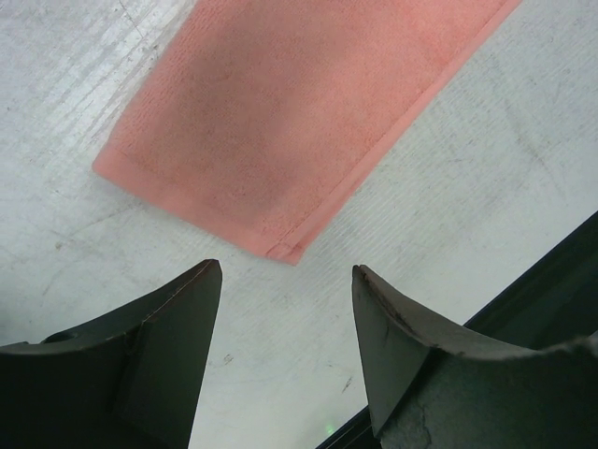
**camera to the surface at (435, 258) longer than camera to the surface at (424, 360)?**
yep

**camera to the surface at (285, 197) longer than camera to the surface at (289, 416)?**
nope

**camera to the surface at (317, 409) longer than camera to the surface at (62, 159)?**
yep

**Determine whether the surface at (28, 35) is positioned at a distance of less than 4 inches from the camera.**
nope

